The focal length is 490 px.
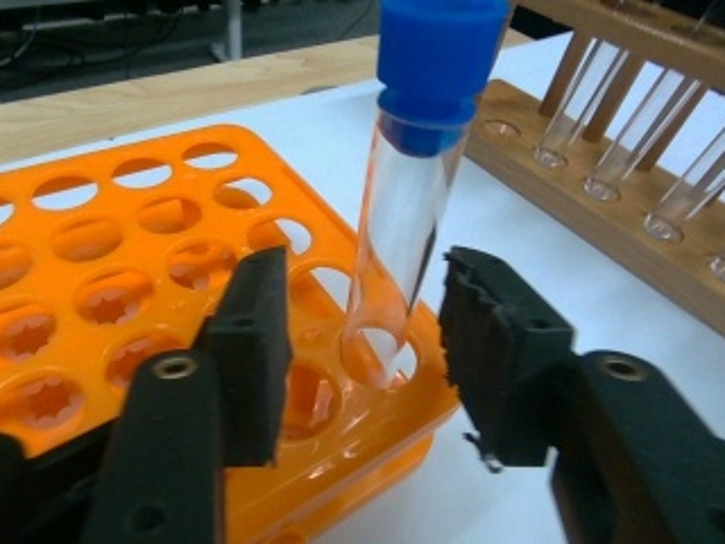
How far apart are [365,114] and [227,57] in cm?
155.0

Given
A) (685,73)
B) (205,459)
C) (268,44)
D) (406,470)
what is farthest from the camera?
(268,44)

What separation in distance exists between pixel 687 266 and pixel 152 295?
204 mm

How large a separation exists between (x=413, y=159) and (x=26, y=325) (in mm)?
94

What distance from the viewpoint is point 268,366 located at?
72 millimetres

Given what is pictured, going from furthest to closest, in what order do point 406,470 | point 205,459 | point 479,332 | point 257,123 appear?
point 257,123 → point 406,470 → point 479,332 → point 205,459

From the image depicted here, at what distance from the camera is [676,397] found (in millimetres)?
65

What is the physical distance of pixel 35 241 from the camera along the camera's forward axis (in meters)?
0.119

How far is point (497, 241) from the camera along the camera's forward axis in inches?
8.87

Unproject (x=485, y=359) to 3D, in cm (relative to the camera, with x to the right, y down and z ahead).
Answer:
(2.0, 1.4, 8.1)

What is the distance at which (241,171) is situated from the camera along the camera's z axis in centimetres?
15.2

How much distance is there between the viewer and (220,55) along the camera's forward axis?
165.2 centimetres

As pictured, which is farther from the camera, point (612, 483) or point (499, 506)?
point (499, 506)

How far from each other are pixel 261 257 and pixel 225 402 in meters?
0.030

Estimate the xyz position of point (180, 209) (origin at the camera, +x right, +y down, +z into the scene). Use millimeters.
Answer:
(-54, -18, 140)

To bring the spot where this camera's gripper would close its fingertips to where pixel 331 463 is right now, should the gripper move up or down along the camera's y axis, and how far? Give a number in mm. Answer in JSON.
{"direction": "down", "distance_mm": 29}

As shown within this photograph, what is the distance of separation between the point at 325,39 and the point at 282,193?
200.4cm

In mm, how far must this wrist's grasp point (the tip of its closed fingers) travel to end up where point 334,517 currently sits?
51

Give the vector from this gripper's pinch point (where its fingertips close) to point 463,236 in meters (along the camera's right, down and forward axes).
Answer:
(0.044, -0.023, 0.109)

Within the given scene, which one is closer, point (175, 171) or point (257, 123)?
point (175, 171)

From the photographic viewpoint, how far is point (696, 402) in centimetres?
18.0

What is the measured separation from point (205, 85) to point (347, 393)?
0.949 ft

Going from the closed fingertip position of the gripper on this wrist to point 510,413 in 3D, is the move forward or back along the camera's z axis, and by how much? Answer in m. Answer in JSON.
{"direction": "back", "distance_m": 0.038}

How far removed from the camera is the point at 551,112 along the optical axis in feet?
0.925

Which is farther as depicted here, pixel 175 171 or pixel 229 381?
pixel 175 171

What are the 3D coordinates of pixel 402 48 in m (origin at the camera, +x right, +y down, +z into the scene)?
(0.005, -0.028, 0.063)

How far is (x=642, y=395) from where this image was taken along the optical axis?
0.065 meters
